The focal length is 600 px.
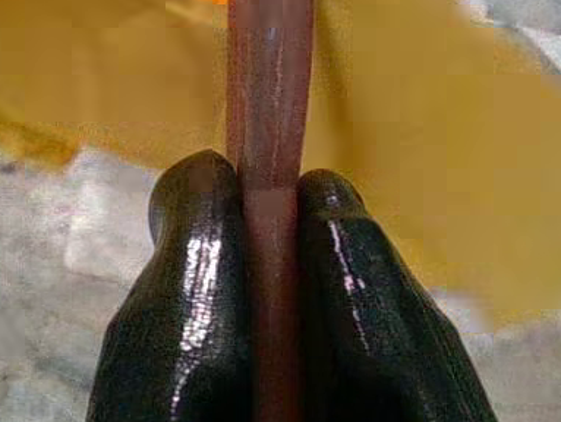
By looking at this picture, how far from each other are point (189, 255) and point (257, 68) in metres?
0.036

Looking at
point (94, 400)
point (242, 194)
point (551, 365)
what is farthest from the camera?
point (551, 365)

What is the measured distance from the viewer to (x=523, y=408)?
769 millimetres

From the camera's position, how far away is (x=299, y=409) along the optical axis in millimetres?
69

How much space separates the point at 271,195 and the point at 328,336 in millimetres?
28

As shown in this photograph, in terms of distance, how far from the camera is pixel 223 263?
0.069 meters

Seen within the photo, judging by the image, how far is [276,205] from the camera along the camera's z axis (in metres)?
0.086

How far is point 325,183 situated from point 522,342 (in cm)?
78.6

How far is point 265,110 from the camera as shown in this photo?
0.089 m

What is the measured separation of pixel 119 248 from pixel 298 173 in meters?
0.812

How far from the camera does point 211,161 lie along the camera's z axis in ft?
0.297

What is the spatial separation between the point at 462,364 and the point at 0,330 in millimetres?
882

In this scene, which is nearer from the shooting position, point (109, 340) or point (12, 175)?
point (109, 340)

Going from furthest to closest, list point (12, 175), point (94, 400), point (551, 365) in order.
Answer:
point (12, 175) → point (551, 365) → point (94, 400)

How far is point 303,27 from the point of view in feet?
0.308

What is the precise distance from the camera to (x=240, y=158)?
0.301ft

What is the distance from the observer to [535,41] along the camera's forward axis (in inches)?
38.84

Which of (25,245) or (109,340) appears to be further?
(25,245)

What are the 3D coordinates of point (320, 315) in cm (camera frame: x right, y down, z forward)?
(0.4, 1.2, 6.8)

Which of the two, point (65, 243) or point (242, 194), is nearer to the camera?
point (242, 194)

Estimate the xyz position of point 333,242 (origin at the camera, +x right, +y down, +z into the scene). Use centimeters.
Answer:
(0.6, 0.4, 7.4)

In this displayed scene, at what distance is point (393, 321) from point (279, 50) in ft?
0.152

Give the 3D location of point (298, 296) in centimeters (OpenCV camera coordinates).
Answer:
(0.2, 1.1, 7.6)
